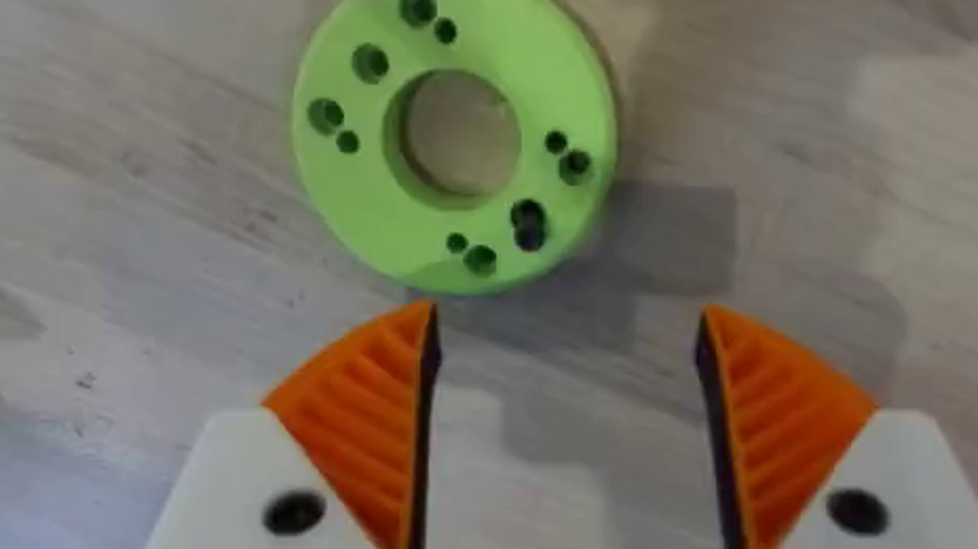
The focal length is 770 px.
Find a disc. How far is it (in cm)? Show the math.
Location: (558, 77)
Edges: (290, 127), (617, 127)
Apparent size = 617 - 290 = 327 px
Actual size ≈ 9.1 cm
Distance from the camera = focal length × actual size / apparent size = 770 × 9.1 / 327 = 21.4 cm
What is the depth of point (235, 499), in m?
0.117
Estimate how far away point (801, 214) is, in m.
0.237
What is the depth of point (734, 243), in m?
0.241
